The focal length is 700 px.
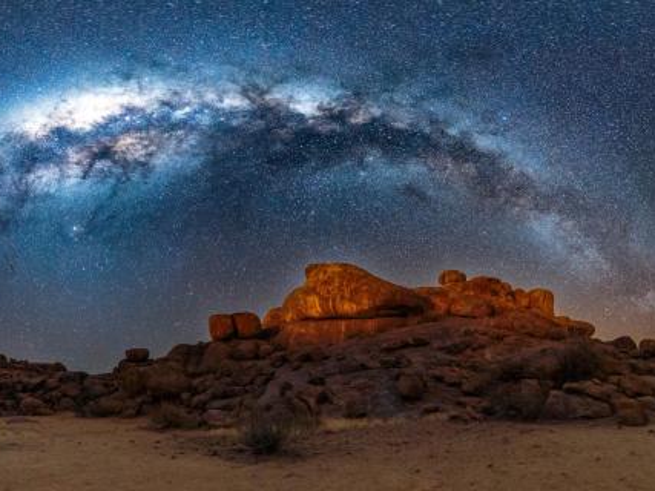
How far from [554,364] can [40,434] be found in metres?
13.0

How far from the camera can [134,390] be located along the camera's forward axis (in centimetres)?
2225

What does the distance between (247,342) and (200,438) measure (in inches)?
404

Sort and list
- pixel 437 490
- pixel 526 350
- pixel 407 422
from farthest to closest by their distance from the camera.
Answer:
pixel 526 350 > pixel 407 422 > pixel 437 490

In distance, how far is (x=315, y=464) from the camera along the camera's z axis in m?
12.5

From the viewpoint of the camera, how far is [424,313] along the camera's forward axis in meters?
27.2

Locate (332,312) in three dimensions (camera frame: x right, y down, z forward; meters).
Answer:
(0.14, 2.59, 27.10)

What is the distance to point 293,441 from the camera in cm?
1422

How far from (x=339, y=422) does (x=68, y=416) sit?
30.6 ft

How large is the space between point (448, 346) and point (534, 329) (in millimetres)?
3880

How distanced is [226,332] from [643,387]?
49.4 feet

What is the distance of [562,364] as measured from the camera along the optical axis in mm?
18589

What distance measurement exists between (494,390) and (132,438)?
29.1 feet

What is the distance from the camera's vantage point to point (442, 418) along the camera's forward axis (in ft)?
55.9

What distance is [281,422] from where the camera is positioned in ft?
45.0

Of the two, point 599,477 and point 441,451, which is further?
point 441,451

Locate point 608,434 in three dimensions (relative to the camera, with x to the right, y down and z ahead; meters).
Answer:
(5.35, 3.65, 14.08)

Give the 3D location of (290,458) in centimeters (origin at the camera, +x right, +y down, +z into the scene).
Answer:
(-70, 398, 1303)

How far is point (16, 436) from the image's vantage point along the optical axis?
15.3 m

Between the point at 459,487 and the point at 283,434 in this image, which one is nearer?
the point at 459,487

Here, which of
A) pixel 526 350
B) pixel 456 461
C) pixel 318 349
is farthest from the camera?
pixel 318 349

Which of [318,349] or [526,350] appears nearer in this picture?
[526,350]

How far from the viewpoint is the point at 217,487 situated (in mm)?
10738
